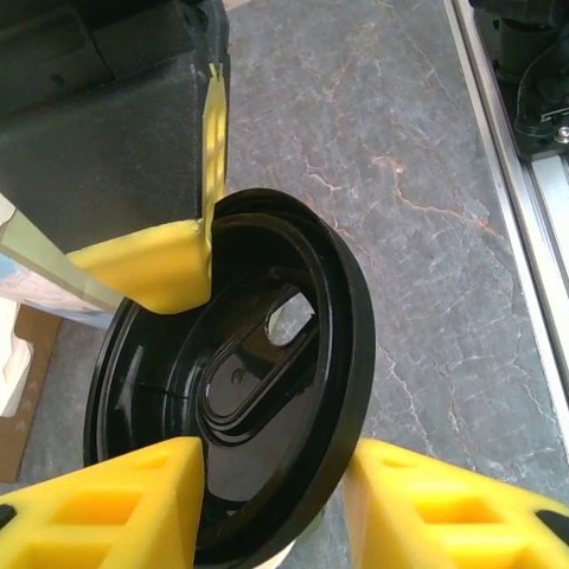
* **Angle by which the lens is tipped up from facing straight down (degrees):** 30
